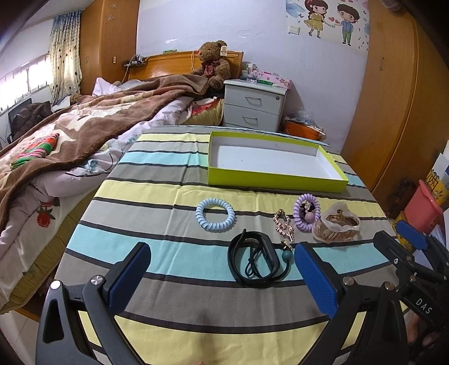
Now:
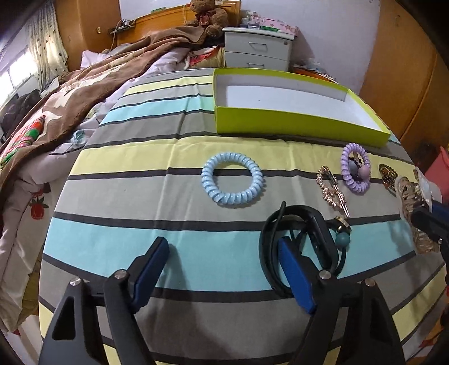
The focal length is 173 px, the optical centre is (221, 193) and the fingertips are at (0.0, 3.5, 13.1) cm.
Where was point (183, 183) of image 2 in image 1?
[184, 215]
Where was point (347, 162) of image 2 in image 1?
[299, 208]
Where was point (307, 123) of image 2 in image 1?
[274, 179]
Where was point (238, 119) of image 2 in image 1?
[223, 176]
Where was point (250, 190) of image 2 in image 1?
[225, 222]
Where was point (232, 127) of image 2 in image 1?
[219, 181]
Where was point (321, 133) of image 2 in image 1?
[285, 186]
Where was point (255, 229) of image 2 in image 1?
[227, 245]
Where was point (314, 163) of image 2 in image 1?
[274, 207]
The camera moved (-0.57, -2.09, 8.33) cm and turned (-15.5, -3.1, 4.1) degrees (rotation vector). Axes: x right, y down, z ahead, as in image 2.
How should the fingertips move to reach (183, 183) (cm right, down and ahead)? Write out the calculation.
Same point in image 1: (184, 215)
Lens distortion: too large to triangulate
Depth ≈ 14.7 cm
Right of the camera = (x - centre x) · depth / focal length = (183 - 221) · 14.7 / 173 = -3.2 cm
Down from the camera = (y - centre y) · depth / focal length = (183 - 193) · 14.7 / 173 = -0.8 cm
From the fingertips = (right, down, depth) - fingertips = (-3.2, -0.8, 14.7) - (0.0, 3.5, 13.1) = (-3.2, -4.3, 1.6) cm
Between the fingers? no
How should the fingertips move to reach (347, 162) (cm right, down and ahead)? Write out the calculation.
Same point in image 1: (299, 208)
Lens distortion: too large to triangulate
Depth ≈ 13.9 cm
Right of the camera ≈ 12.7 cm
Down from the camera ≈ -3.1 cm
From the fingertips = (right, down, depth) - fingertips = (12.7, -3.1, 13.9) - (0.0, 3.5, 13.1) = (12.7, -6.6, 0.8) cm
Between the fingers? no
